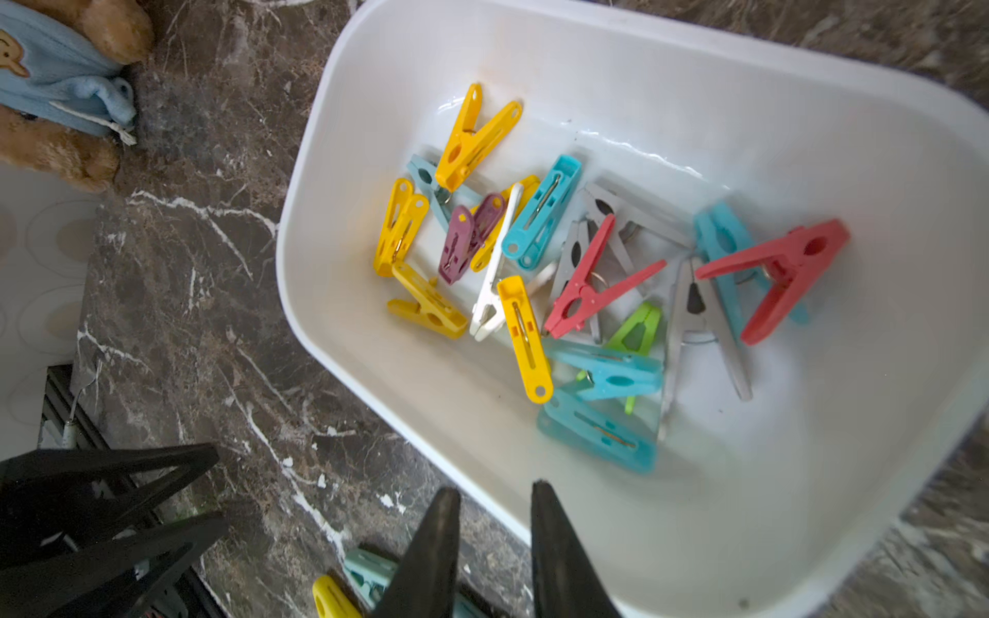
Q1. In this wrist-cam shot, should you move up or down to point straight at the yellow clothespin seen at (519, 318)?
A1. Up.

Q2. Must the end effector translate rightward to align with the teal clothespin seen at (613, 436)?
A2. Yes.

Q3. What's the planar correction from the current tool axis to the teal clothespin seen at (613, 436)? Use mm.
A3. 54 millimetres right, 33 millimetres down.

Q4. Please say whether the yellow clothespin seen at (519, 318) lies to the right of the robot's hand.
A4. Yes.

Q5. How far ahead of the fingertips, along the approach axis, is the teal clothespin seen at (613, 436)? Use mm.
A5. Approximately 56 millimetres.

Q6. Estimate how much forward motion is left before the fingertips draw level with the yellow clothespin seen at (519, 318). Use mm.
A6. Approximately 81 millimetres.

